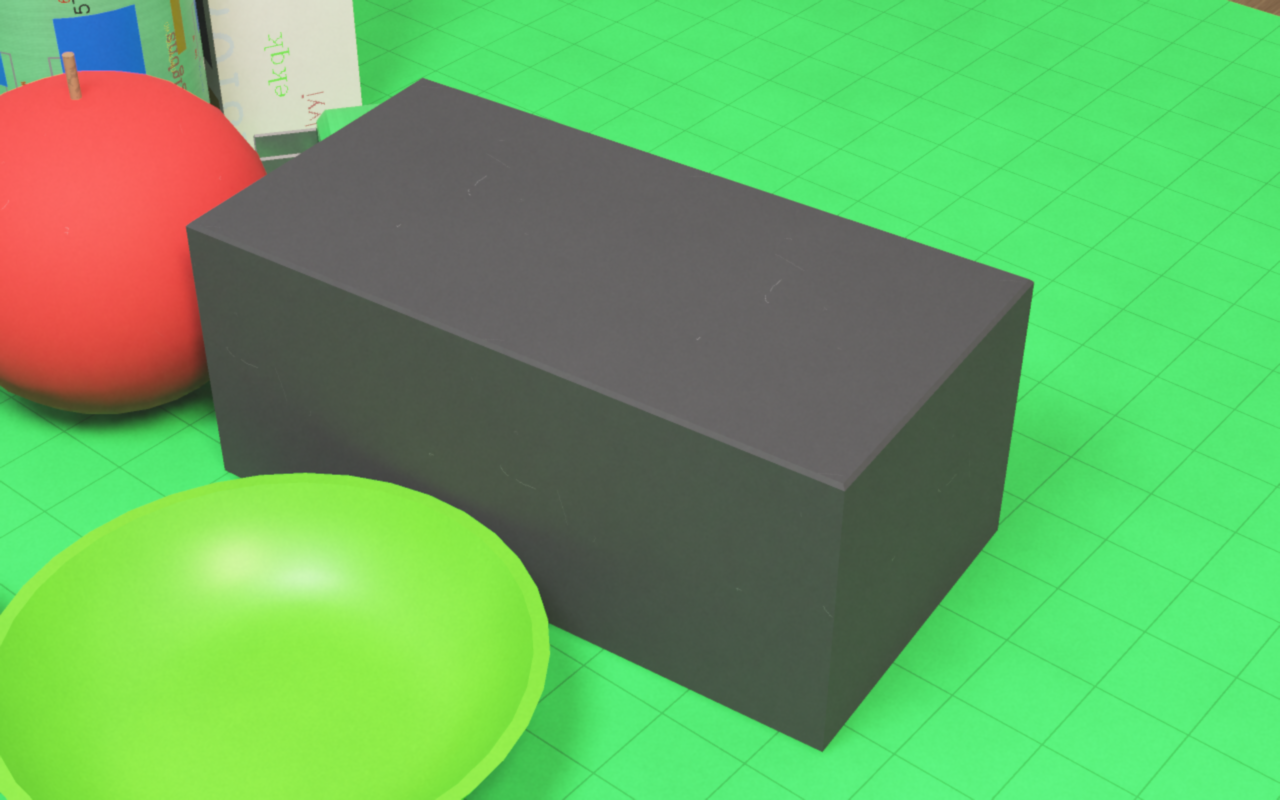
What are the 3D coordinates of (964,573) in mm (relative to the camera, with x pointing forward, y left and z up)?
(409, -68, -36)

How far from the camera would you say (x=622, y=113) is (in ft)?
1.861

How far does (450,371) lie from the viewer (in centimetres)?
37.2

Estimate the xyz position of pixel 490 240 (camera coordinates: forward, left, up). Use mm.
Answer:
(390, 30, 32)

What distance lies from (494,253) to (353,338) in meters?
0.032

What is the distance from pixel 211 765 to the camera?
360mm

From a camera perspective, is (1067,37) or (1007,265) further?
(1067,37)

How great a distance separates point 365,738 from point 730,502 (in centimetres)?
8.3

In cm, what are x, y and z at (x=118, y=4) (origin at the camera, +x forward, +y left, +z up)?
(47.4, 12.7, 9.6)

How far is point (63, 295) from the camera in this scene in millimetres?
406

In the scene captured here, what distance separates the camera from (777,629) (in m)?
0.356

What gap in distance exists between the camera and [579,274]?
38.0cm

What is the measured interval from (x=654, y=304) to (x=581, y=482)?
37 millimetres

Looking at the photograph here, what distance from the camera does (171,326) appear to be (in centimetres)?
41.7

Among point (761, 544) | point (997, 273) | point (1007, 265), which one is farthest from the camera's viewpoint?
point (1007, 265)

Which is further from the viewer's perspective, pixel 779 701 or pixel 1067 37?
pixel 1067 37

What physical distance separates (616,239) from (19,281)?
0.125 meters

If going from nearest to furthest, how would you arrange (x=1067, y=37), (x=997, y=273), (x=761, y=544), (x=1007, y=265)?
(x=761, y=544) → (x=997, y=273) → (x=1007, y=265) → (x=1067, y=37)

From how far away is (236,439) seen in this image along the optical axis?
0.425 metres

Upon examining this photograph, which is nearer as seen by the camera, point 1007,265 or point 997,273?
point 997,273

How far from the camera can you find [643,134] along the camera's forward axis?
55.7 centimetres

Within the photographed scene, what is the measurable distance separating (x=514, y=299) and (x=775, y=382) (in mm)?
55

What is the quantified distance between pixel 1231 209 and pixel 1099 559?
0.507 ft
